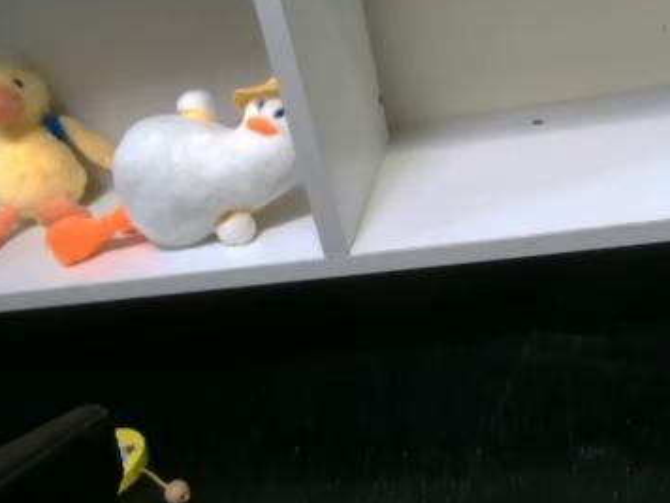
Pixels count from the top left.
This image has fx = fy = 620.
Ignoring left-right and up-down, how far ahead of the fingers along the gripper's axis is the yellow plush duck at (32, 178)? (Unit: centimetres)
31.3 cm or so.
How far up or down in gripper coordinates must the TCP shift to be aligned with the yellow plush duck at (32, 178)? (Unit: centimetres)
You'd move 9.3 cm down.
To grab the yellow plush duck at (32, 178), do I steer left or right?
Should be left.
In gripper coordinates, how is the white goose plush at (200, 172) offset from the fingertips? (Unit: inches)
The gripper should go 4.8 in to the left, 2.2 in down and 9.3 in forward.
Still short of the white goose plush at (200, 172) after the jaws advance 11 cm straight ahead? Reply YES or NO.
YES
